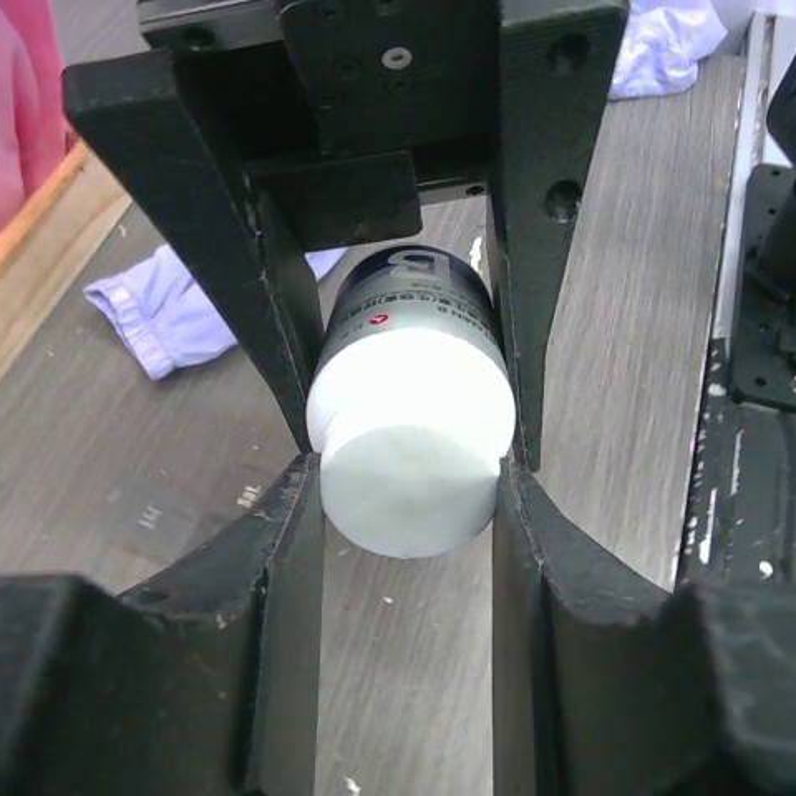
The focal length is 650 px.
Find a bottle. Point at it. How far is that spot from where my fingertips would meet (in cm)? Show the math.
Where the fingertips would meet: pixel (405, 475), depth ~ 14.9 cm
Bottle: pixel (412, 410), depth ~ 12.9 cm
Ahead = object depth - fingertip depth = 12.9 - 14.9 = -2.0 cm
Right of the fingertips ~ 0.2 cm
Down from the fingertips ~ -1.5 cm
Distance = sqrt(ahead**2 + right**2 + down**2) = sqrt((-2.0)**2 + 0.2**2 + (-1.5)**2) = 2.5 cm
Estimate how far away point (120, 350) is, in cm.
39.6
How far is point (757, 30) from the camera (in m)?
0.55
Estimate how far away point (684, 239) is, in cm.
42.7
